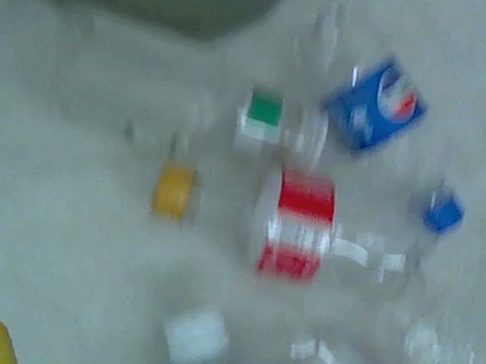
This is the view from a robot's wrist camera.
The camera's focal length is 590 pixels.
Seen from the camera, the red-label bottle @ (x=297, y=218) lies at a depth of 31.0 cm.
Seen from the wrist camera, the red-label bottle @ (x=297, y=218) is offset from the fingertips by 0.5 cm right.
